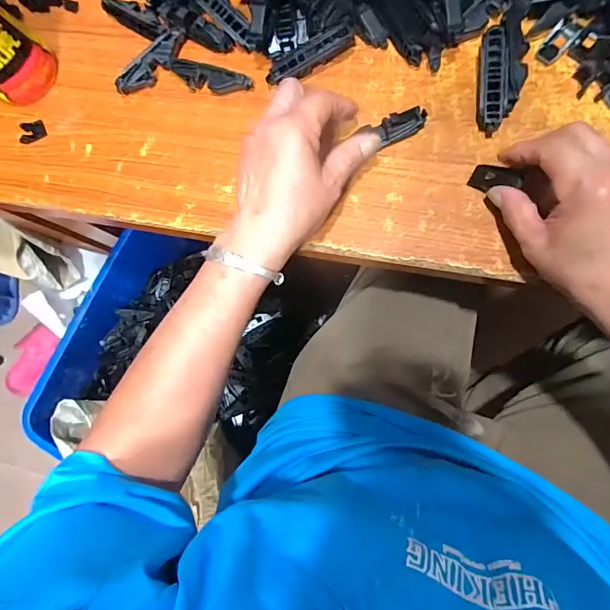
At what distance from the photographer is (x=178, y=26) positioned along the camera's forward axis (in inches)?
15.13

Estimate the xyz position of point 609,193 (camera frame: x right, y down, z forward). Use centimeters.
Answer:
(17.8, -6.5, 24.5)

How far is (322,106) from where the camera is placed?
0.301 m

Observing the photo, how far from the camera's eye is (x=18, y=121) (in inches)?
16.23

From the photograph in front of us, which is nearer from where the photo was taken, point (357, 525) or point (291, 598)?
point (291, 598)

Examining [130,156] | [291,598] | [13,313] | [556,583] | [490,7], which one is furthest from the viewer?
[13,313]

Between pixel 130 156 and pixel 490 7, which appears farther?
pixel 130 156

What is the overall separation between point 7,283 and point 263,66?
3.220 ft

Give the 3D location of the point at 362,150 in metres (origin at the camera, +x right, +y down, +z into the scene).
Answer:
(0.044, -0.119, 0.321)

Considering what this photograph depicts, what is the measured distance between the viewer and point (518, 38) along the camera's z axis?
0.333 m

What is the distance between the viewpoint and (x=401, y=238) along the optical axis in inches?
13.57

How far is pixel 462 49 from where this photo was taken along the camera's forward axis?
355mm

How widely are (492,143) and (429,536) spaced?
29.8 cm

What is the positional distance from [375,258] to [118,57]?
0.319m

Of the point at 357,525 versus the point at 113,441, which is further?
the point at 113,441

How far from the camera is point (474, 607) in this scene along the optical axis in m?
0.227

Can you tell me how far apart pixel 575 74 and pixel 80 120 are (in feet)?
1.448

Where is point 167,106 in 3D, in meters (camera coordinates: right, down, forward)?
(-0.129, -0.185, 0.391)

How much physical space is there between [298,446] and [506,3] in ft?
1.390

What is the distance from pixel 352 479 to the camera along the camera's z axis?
314 millimetres

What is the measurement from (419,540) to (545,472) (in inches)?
8.99

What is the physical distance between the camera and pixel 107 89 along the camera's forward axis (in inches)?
15.78

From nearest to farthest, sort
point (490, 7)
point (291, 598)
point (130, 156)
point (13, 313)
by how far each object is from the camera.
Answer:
point (291, 598) → point (490, 7) → point (130, 156) → point (13, 313)
